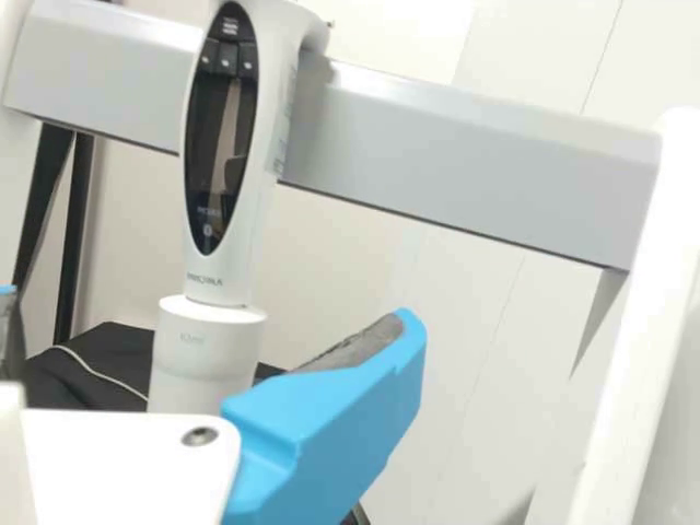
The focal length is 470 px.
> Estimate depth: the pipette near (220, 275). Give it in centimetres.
16.2 cm.
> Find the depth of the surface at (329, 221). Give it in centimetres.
103.7 cm.
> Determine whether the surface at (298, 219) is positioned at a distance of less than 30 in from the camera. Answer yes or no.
No.
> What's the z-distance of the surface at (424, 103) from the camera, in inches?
7.1 in.
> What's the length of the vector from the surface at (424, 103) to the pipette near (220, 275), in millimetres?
99 mm.
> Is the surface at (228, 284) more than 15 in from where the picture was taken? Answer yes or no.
No.
